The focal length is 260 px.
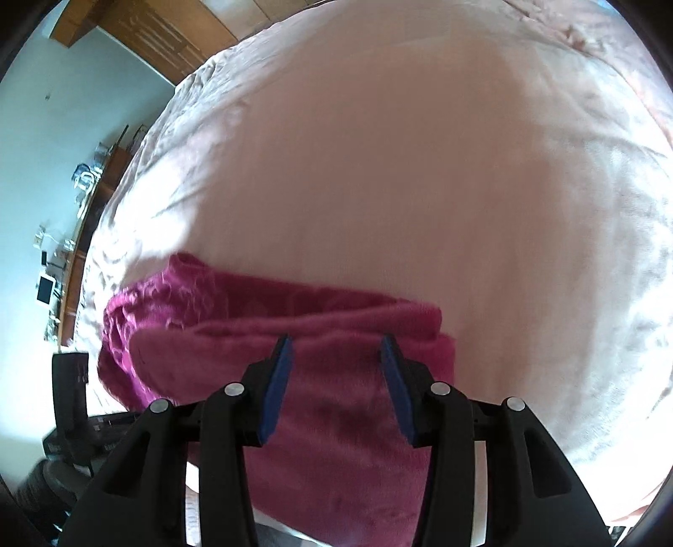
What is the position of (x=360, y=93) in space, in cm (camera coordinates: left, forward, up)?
(-3.5, 28.8, 24.7)

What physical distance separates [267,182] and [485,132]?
26.4 cm

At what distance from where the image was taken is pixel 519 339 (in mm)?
165

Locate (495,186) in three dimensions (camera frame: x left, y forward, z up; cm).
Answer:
(-15.0, 19.8, 8.4)

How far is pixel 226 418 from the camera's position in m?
0.067

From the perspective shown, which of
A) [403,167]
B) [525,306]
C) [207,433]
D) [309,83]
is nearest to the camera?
[207,433]

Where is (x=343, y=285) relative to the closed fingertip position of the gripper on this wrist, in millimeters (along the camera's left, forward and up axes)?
(-7, 101, 30)

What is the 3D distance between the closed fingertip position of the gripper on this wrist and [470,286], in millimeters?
129

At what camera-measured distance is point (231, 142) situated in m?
0.376

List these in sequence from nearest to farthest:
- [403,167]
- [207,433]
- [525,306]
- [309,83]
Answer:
[207,433], [525,306], [403,167], [309,83]

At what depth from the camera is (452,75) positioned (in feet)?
0.786

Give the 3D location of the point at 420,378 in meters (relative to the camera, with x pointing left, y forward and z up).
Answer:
(-0.034, 0.092, -0.039)

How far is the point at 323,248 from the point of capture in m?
0.250

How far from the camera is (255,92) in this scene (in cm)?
41.1

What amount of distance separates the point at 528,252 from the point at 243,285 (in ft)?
0.877

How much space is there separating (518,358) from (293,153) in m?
0.328

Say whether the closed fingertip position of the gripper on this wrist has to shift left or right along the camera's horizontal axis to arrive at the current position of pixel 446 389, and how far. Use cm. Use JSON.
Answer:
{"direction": "right", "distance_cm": 3.8}

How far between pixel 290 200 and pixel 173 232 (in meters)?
0.272

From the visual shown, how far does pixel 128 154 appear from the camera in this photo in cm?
172.6

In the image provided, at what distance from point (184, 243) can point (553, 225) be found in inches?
18.90

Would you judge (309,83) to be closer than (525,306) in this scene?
No

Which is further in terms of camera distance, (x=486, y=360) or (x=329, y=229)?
(x=329, y=229)

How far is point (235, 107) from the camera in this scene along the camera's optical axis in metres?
0.423

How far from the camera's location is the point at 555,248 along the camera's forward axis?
163mm

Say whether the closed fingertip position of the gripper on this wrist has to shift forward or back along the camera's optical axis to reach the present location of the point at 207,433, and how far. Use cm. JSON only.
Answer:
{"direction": "back", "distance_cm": 6.9}

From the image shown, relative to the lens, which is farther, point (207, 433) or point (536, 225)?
point (536, 225)

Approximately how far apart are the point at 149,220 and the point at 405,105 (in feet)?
1.888
